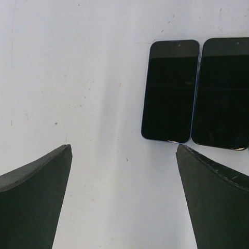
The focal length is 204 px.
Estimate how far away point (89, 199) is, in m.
0.324
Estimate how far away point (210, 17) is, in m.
0.283
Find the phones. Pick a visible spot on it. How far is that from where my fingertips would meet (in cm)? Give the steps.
Where the fingertips would meet: at (123, 148), depth ~ 14.9 cm
Phones: at (226, 93), depth ~ 26.4 cm
Ahead = object depth - fingertip depth = 26.4 - 14.9 = 11.5 cm
Right of the fingertips ~ 13.4 cm
Down from the fingertips ~ -5.9 cm
Distance = sqrt(ahead**2 + right**2 + down**2) = sqrt(11.5**2 + 13.4**2 + (-5.9)**2) = 18.6 cm
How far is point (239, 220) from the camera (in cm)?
6.9
